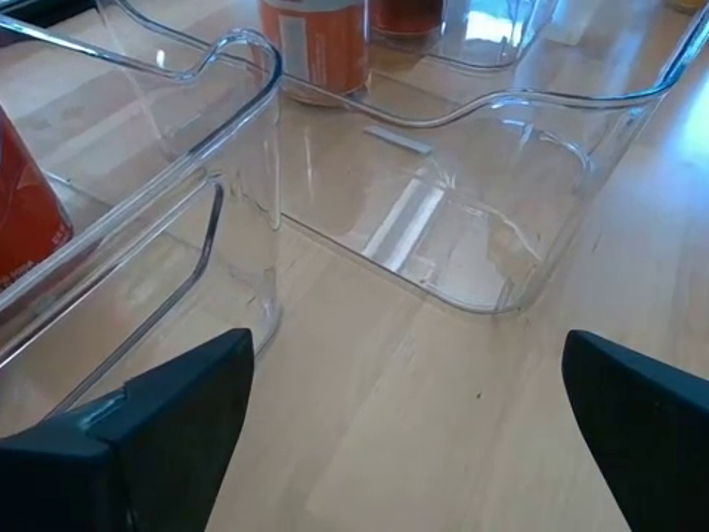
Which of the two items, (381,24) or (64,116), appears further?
(381,24)

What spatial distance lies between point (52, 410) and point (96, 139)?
0.17m

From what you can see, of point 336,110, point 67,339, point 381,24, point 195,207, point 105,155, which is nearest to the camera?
point 67,339

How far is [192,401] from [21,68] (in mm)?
376

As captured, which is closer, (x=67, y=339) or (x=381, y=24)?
(x=67, y=339)

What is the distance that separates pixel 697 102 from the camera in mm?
307

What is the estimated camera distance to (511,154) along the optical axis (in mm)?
272

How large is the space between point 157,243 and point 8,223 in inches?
2.42

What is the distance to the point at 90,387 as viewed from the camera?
0.18m

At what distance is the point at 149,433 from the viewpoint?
0.214 feet

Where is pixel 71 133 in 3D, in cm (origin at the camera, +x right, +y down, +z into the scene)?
(-17.2, -8.0, 28.7)

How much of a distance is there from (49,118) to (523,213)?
0.951 ft

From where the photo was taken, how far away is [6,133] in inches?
6.77

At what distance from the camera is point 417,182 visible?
0.842ft

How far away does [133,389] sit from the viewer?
7.5 cm

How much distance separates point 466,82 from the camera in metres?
0.33

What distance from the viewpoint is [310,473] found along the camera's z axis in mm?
158

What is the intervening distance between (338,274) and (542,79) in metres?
0.22

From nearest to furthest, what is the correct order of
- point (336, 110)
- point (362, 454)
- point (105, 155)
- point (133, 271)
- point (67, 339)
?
point (362, 454) → point (67, 339) → point (133, 271) → point (105, 155) → point (336, 110)

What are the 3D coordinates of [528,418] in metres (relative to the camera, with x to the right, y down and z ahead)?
(0.062, 0.055, 0.171)

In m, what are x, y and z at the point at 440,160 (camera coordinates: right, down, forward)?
(0.048, -0.059, 0.268)

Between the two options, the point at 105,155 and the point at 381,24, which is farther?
the point at 381,24

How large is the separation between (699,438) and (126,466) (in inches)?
3.10
